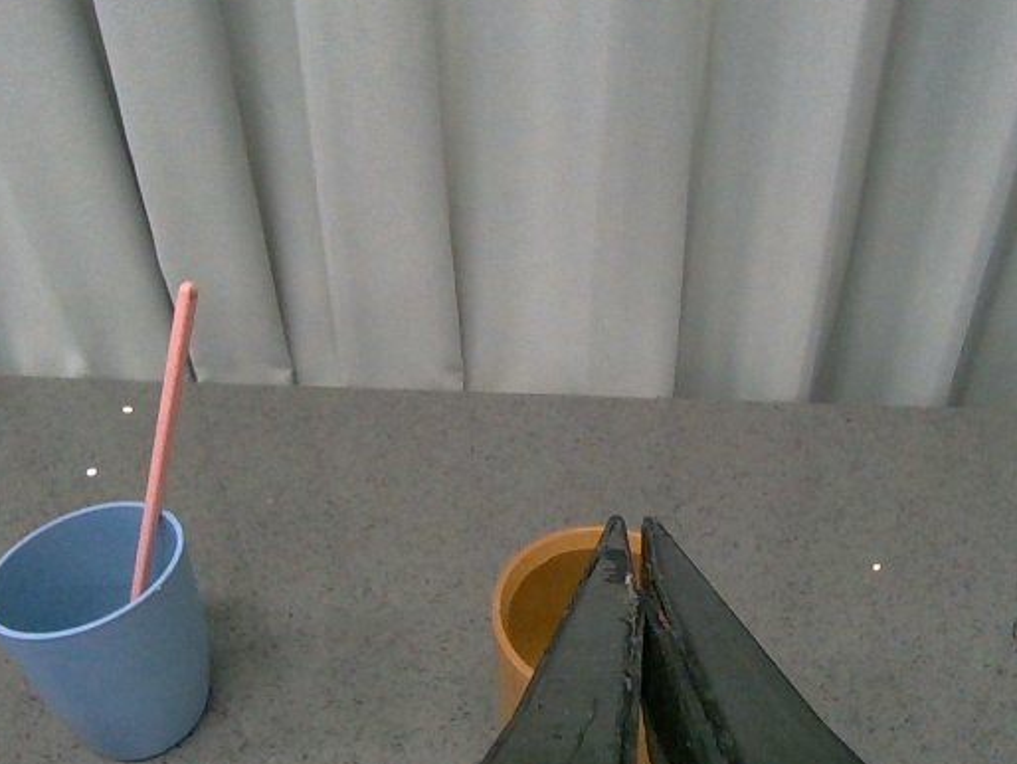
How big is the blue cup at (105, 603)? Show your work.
Physical span: about 11.7 cm
Edges: (47, 525), (195, 724)
Span in the image = sqrt((195 - 47)^2 + (724 - 525)^2) = 248 px
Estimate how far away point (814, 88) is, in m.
0.525
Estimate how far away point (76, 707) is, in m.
0.337
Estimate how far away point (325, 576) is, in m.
0.468
